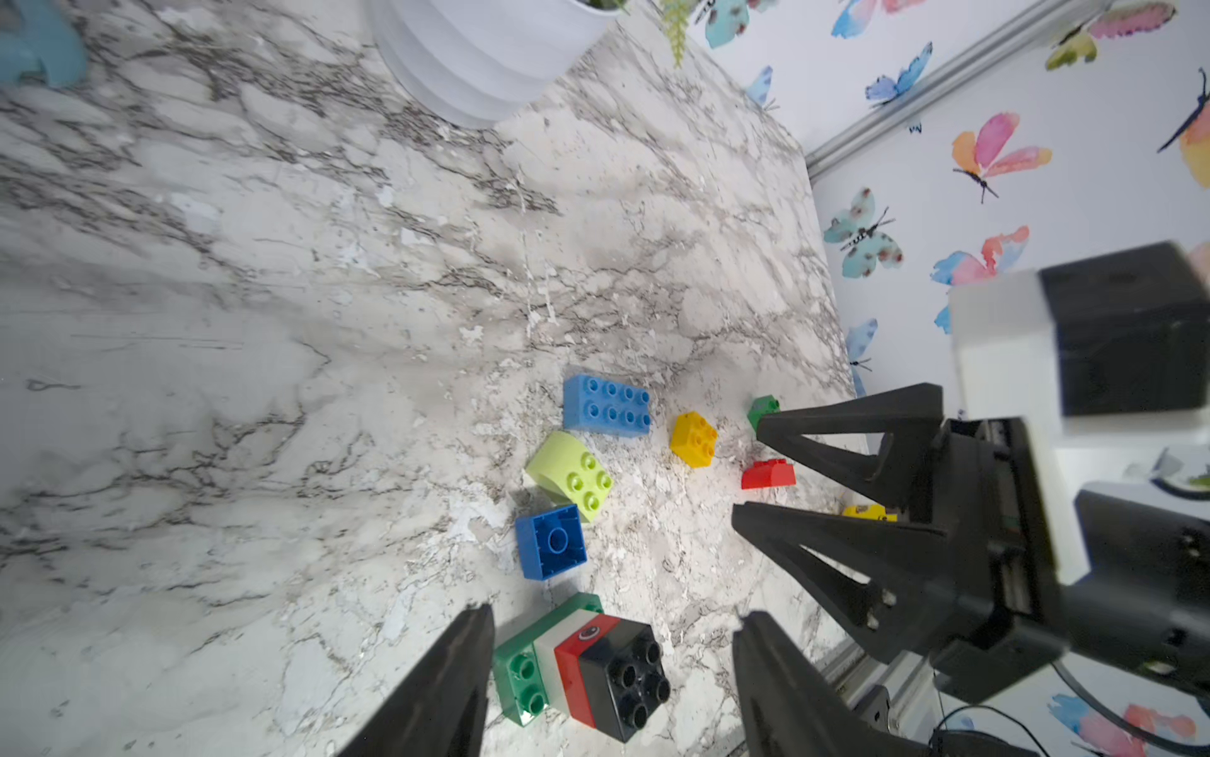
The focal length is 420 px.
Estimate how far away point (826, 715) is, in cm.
6.1
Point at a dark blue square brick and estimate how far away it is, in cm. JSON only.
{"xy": [551, 544], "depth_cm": 24.7}
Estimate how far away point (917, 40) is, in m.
0.617
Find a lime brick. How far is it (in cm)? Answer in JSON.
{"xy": [569, 472], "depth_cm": 25.9}
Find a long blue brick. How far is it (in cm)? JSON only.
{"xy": [607, 406], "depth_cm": 28.9}
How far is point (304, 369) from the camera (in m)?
0.198
